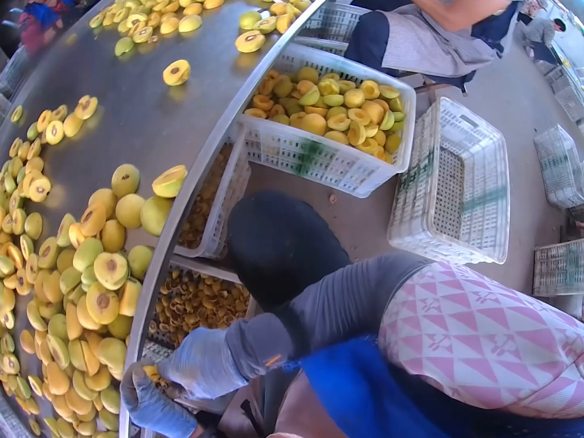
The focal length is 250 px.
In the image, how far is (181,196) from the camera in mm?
364

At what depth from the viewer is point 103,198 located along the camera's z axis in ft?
1.194

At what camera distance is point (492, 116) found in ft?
3.407

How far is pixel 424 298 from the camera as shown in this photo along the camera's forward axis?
0.190 m

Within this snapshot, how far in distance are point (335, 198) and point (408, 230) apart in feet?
0.911

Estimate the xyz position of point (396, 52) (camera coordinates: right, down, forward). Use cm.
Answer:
(29.6, -49.6, 55.6)

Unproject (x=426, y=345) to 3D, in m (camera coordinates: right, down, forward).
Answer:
(0.095, 0.090, 0.141)

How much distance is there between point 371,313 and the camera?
0.268 metres

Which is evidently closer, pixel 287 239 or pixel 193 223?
pixel 287 239

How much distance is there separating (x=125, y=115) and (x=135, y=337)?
18.55 inches

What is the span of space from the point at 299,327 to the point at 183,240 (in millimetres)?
507

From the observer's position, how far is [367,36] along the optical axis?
53.1 centimetres

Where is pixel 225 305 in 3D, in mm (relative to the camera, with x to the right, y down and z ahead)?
(-210, 266, 719)

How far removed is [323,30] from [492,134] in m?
0.872

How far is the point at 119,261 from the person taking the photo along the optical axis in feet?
1.104

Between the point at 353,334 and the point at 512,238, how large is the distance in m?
1.249

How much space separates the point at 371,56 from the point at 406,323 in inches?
28.68

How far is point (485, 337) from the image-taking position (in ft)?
0.354

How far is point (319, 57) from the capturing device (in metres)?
0.675
